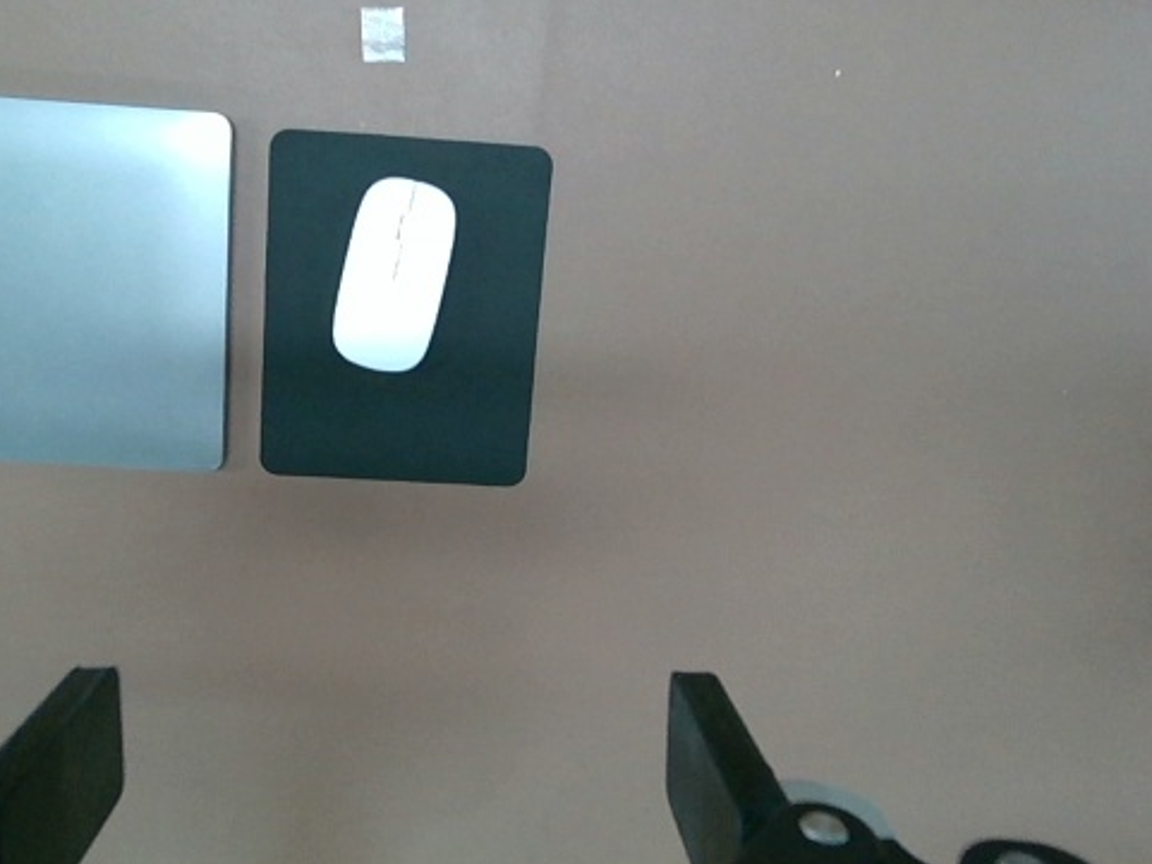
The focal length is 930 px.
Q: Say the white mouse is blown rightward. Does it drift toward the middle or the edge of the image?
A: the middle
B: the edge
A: A
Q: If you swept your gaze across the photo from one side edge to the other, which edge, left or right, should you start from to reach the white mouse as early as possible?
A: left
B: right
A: A
